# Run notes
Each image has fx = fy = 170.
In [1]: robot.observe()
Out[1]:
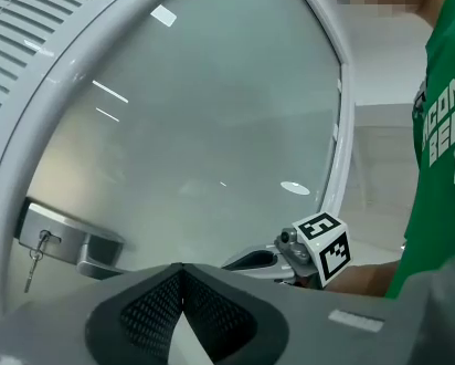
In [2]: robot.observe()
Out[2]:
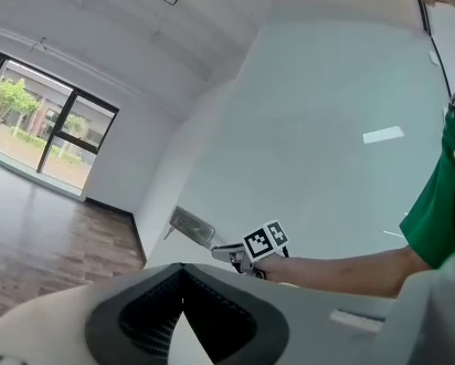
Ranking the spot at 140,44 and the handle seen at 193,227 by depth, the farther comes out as the spot at 140,44.
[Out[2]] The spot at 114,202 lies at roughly 268.5 cm from the camera.
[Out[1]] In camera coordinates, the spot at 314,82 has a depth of 62.4 cm.
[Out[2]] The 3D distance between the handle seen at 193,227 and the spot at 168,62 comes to 348.0 cm.
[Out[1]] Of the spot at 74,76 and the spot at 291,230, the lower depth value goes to the spot at 74,76.
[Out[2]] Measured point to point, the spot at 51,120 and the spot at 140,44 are 231.6 cm apart.
